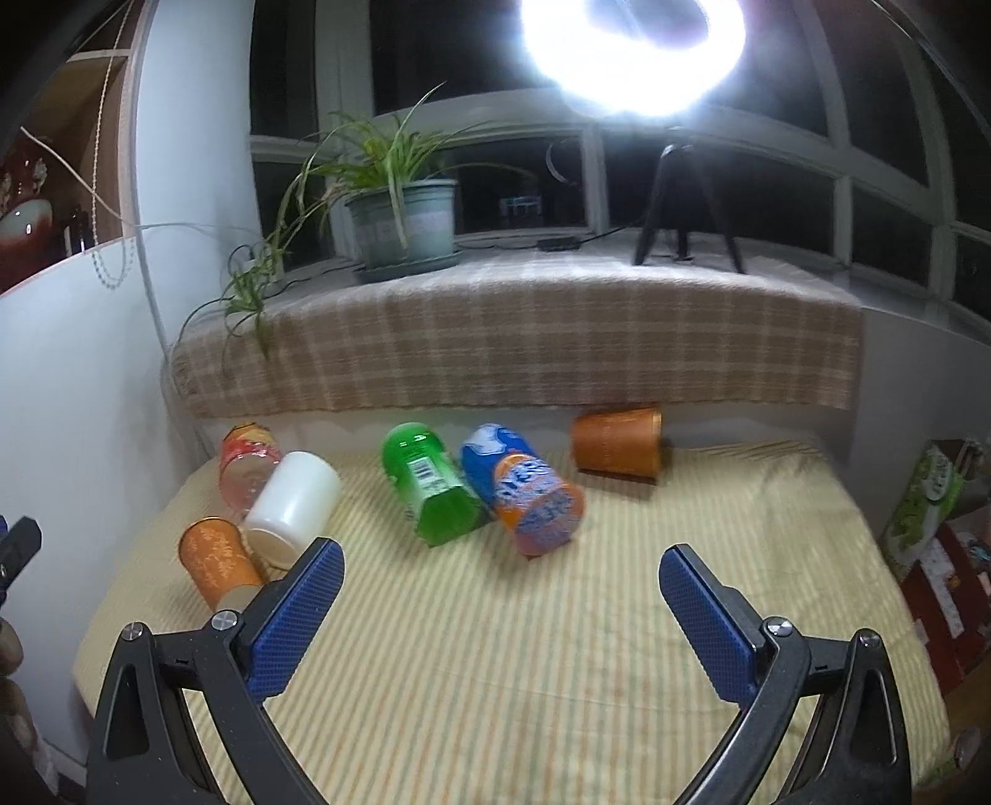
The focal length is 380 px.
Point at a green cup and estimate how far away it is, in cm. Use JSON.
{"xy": [434, 490], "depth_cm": 30.1}
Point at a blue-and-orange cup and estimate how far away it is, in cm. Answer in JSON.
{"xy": [527, 490], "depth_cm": 28.4}
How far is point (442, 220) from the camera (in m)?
0.432
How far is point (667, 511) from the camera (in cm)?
32.3
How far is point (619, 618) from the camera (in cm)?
24.1
